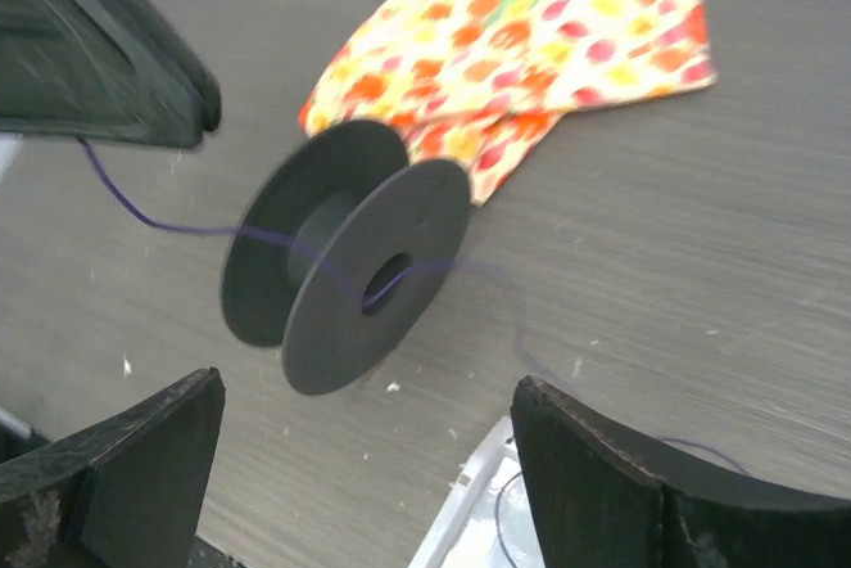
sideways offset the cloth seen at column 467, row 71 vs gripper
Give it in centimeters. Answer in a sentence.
Compared with the fingertips, the cloth seen at column 467, row 71 sits off to the side by 8.9 centimeters right.
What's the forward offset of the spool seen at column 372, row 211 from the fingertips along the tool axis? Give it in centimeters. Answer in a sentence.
The axial distance from the jaws to the spool seen at column 372, row 211 is 17.1 centimeters.
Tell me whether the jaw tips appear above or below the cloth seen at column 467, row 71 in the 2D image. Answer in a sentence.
In the 2D image, the jaw tips are below the cloth seen at column 467, row 71.
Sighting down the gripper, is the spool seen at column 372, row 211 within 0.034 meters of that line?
Nope.
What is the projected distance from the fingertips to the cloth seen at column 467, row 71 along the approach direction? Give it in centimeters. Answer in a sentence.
Only counting the approach direction, the cloth seen at column 467, row 71 is forward of the fingertip plane by 41.8 centimeters.
